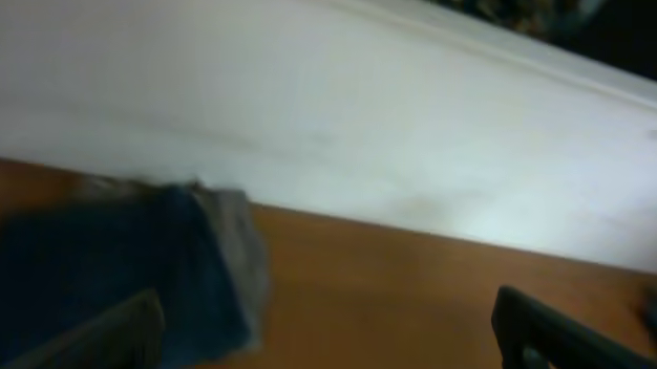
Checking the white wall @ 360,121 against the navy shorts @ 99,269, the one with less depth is the navy shorts.
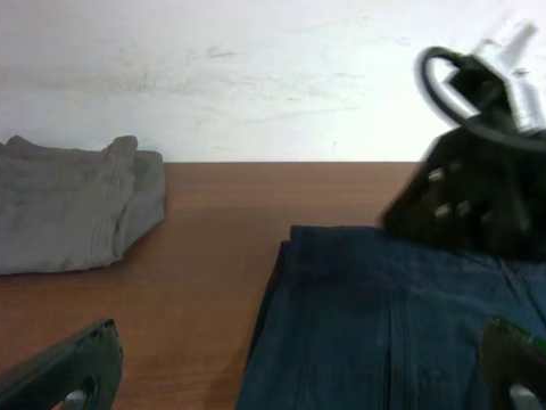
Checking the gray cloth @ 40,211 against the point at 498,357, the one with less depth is the point at 498,357.
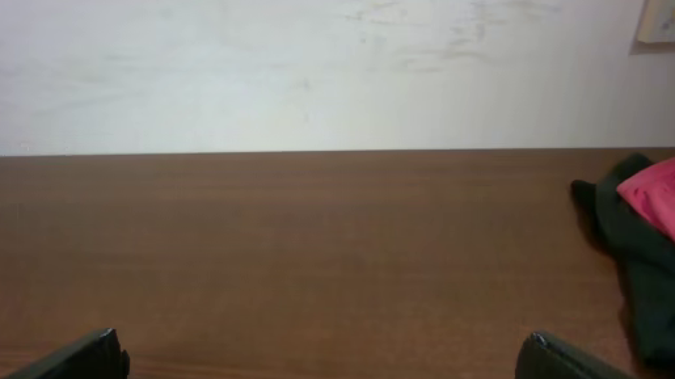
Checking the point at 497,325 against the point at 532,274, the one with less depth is the point at 497,325.
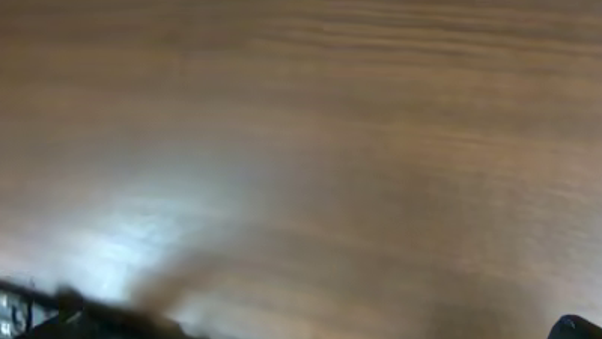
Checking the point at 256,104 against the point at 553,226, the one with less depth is the point at 553,226.
